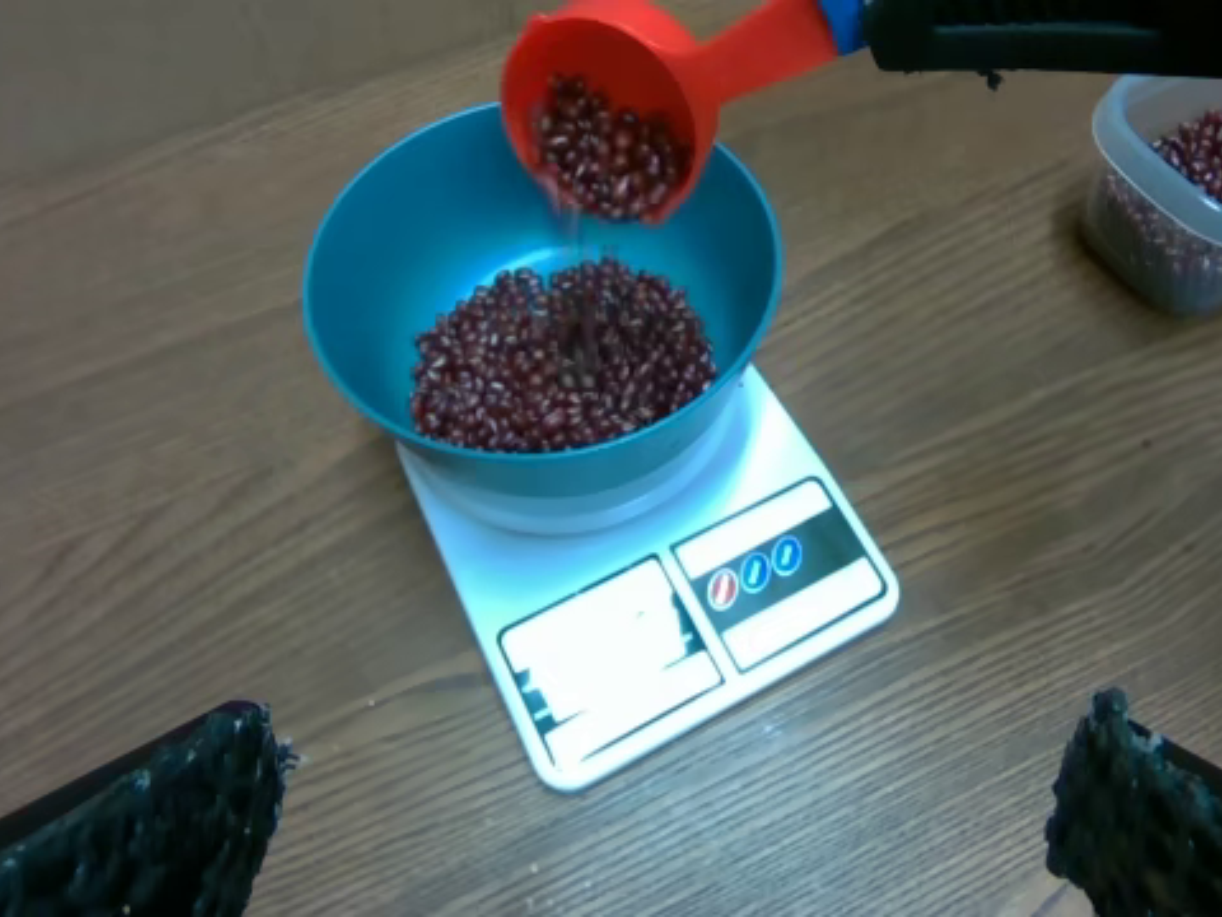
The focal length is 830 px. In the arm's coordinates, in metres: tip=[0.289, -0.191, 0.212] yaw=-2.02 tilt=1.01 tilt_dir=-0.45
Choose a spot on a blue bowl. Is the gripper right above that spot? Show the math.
Blue bowl: at (375, 258)
Going straight down, the gripper lands at: (677, 893)
Offset right in the picture ≈ -0.120 m
Offset up in the picture ≈ 0.213 m
Picture right, in the arm's axes = (cos(yaw), sin(yaw)) = (cos(-2.02), sin(-2.02)) = (-0.434, -0.901)
Picture up, in the arm's axes = (-sin(yaw), cos(yaw)) = (0.901, -0.434)
Move = offset right · picture right + offset up · picture up = -0.120 · (-0.434, -0.901) + 0.213 · (0.901, -0.434) = (0.244, 0.016) m
Goal = tip + move = (0.289, -0.191) + (0.244, 0.016) = (0.533, -0.175) m
Distance to move = √(0.244² + 0.016²) = 0.245 m
Lined up (within 0.02 m)? 0.245 ≥ 0.02, so no
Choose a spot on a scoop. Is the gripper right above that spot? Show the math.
Scoop: at (604, 115)
Going straight down, the gripper lands at: (677, 893)
Offset right in the picture ≈ -0.024 m
Offset up in the picture ≈ 0.195 m
Picture right, in the arm's axes = (cos(yaw), sin(yaw)) = (cos(-2.02), sin(-2.02)) = (-0.434, -0.901)
Picture up, in the arm's axes = (-sin(yaw), cos(yaw)) = (0.901, -0.434)
Move = offset right · picture right + offset up · picture up = -0.024 · (-0.434, -0.901) + 0.195 · (0.901, -0.434) = (0.186, -0.063) m
Goal = tip + move = (0.289, -0.191) + (0.186, -0.063) = (0.475, -0.254) m
Distance to move = √(0.186² + (-0.063)²) = 0.196 m
Lined up (within 0.02 m)? 0.196 ≥ 0.02, so no
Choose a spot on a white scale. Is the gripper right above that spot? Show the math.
White scale: at (703, 599)
Going straight down, the gripper lands at: (677, 893)
Offset right in the picture ≈ 0.009 m
Offset up in the picture ≈ 0.099 m
Picture right, in the arm's axes = (cos(yaw), sin(yaw)) = (cos(-2.02), sin(-2.02)) = (-0.434, -0.901)
Picture up, in the arm's axes = (-sin(yaw), cos(yaw)) = (0.901, -0.434)
Move = offset right · picture right + offset up · picture up = 0.009 · (-0.434, -0.901) + 0.099 · (0.901, -0.434) = (0.085, -0.051) m
Goal = tip + move = (0.289, -0.191) + (0.085, -0.051) = (0.374, -0.242) m
Distance to move = √(0.085² + (-0.051)²) = 0.099 m
Lined up (within 0.02 m)? 0.099 ≥ 0.02, so no
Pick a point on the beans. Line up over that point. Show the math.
Beans: at (553, 357)
Going straight down, the gripper lands at: (677, 893)
Offset right in the picture ≈ -0.051 m
Offset up in the picture ≈ 0.183 m
Picture right, in the arm's axes = (cos(yaw), sin(yaw)) = (cos(-2.02), sin(-2.02)) = (-0.434, -0.901)
Picture up, in the arm's axes = (-sin(yaw), cos(yaw)) = (0.901, -0.434)
Move = offset right · picture right + offset up · picture up = -0.051 · (-0.434, -0.901) + 0.183 · (0.901, -0.434) = (0.187, -0.033) m
Goal = tip + move = (0.289, -0.191) + (0.187, -0.033) = (0.476, -0.224) m
Distance to move = √(0.187² + (-0.033)²) = 0.190 m
Lined up before moving (within 0.02 m)? 0.190 ≥ 0.02, so no
